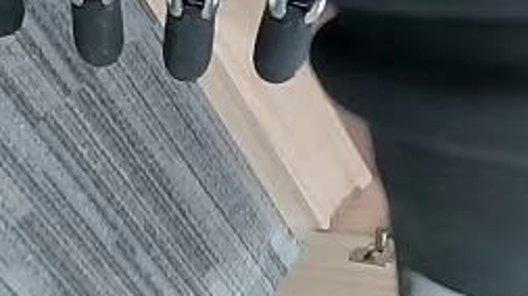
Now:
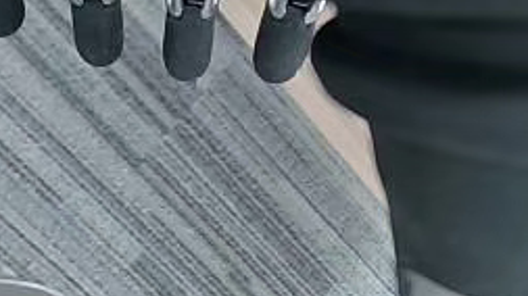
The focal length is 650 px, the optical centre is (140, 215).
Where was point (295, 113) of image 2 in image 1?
[197, 96]
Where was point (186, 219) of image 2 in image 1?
[79, 183]
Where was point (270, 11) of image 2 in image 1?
on the gripper
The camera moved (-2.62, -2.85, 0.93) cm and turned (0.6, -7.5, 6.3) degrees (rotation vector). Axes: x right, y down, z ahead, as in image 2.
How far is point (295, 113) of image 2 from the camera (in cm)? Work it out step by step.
In image 1: (197, 96)
Lens distortion: small
Without the rotation = (197, 96) rotated by (-0.6, 7.5, -6.3) degrees = (270, 90)
Parallax in x = 270 - 295 = -25 px
Pixels from centre = 270 - 140 = 130 px
Depth = (focal length × move right - pixels from centre × move ahead) / parallax = (650 × (-2.62) - 130 × 0.93) / (-25) = (-1703 - 120.9) / (-25) = -1823.9 / (-25) = 73.0 cm
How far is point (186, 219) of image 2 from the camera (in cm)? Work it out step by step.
In image 1: (79, 183)
Lens distortion: small
Without the rotation = (79, 183) rotated by (-0.6, 7.5, -6.3) degrees = (161, 192)
Parallax in y = 192 - 219 = -27 px
Pixels from centre = 192 - 215 = -23 px
Depth = (focal length × move down - pixels from centre × move ahead) / parallax = (650 × (-2.85) - (-23) × 0.93) / (-27) = (-1852.5 - (-21.39)) / (-27) = -1831.11 / (-27) = 67.8 cm
